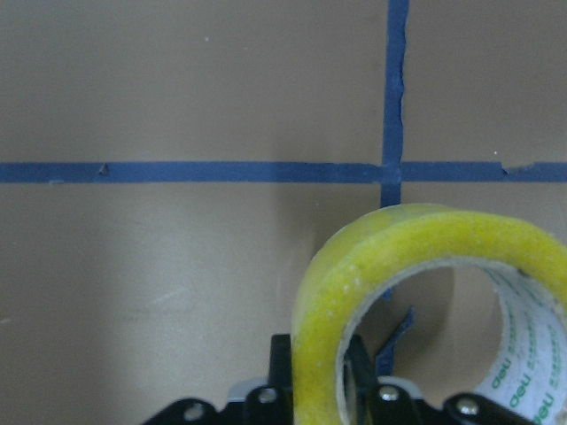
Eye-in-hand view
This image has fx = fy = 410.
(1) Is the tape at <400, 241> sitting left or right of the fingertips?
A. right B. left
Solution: A. right
